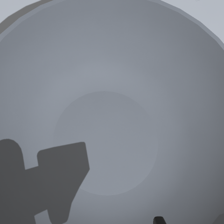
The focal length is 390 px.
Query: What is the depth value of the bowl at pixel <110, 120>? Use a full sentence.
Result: From the lens, the bowl at pixel <110, 120> is about 11.0 in away.
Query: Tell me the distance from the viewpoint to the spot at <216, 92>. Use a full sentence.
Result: Seen from the camera, the spot at <216, 92> lies at a depth of 10.4 in.
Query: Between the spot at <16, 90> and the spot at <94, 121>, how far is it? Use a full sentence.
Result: The estimated distance from the spot at <16, 90> to the spot at <94, 121> is 2.3 in.
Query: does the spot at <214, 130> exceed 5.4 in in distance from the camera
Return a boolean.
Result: true
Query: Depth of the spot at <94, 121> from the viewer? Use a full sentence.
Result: Along the camera's viewing axis, the spot at <94, 121> is 10.9 in out.
